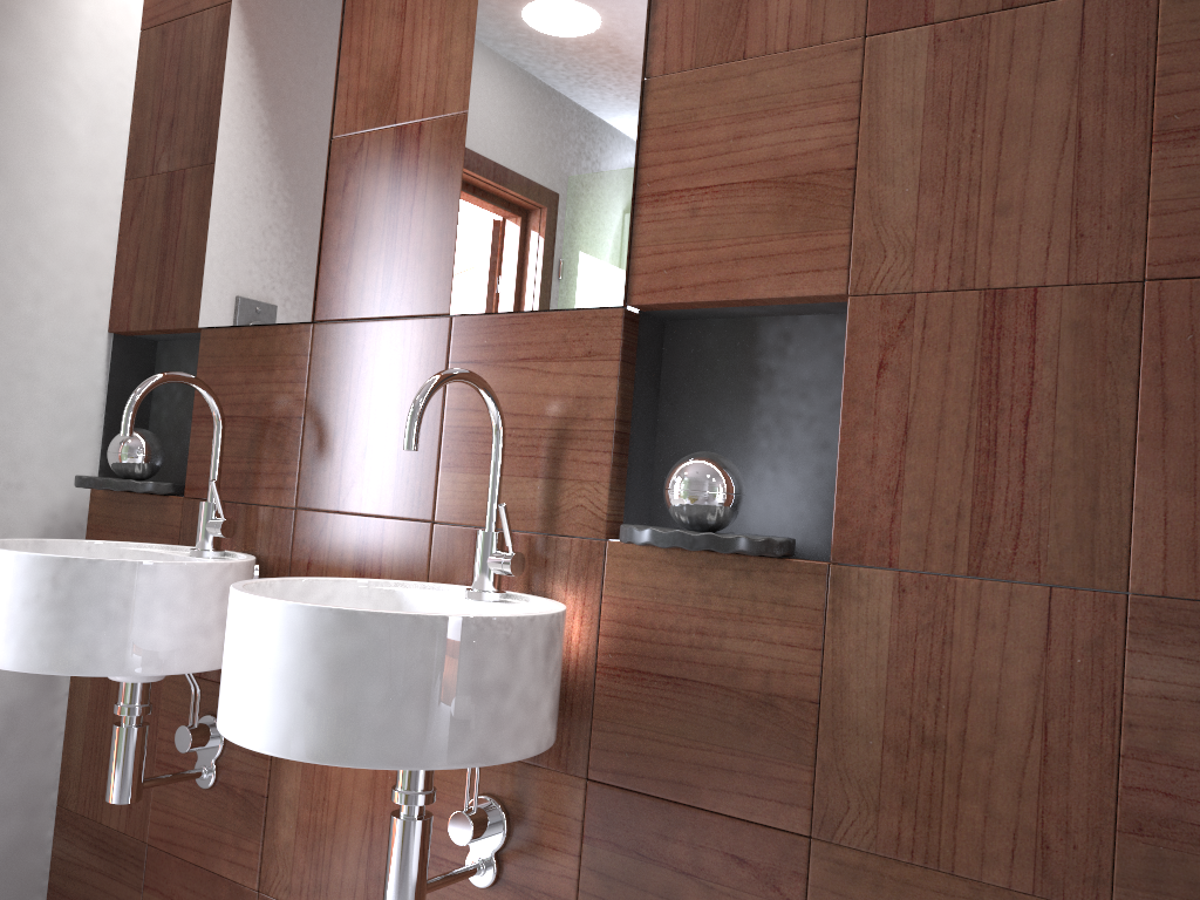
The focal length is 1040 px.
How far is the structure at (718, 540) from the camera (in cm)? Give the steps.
Endpoints: (619, 534), (795, 549)
True size ≈ 22.4 cm
Size in pixels = √((795 − 619)² + (549 − 534)²) = 177 px
Depth = focal length × true size / size in pixels = 1040 × 22.4 / 177 = 131.6 cm
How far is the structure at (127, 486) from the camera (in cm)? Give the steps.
Endpoints: (74, 482), (180, 490)
True size ≈ 20.8 cm
Size in pixels = √((180 − 74)² + (490 − 482)²) = 106 px
Depth = focal length × true size / size in pixels = 1040 × 20.8 / 106 = 204.1 cm
